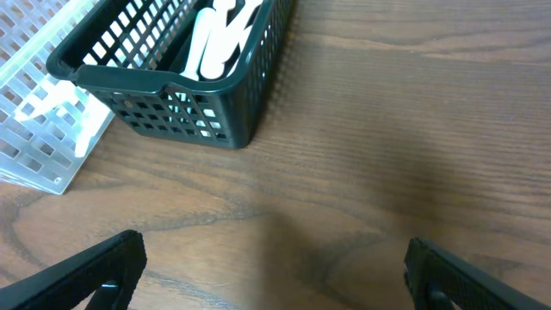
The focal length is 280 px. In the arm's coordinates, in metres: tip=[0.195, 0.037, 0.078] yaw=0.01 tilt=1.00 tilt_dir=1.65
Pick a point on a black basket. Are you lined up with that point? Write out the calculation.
Black basket: at (175, 108)
Spot straight below the gripper: (288, 289)
Error right in the image ≈ -0.067 m
Error up in the image ≈ 0.100 m
Image right, in the arm's axes = (cos(yaw), sin(yaw)) = (cos(0.01), sin(0.01)) = (1.000, 0.010)
Image up, in the arm's axes = (-sin(yaw), cos(yaw)) = (-0.010, 1.000)
Move = error right * image right + error up * image up = -0.067 * (1.000, 0.010) + 0.100 * (-0.010, 1.000) = (-0.068, 0.099) m
Target = tip + move = (0.195, 0.037) + (-0.068, 0.099) = (0.127, 0.136) m
Distance to move = sqrt((-0.068)^2 + 0.099^2) = 0.120 m
Lined up (within 0.02 m)? 0.120 >= 0.02, so no
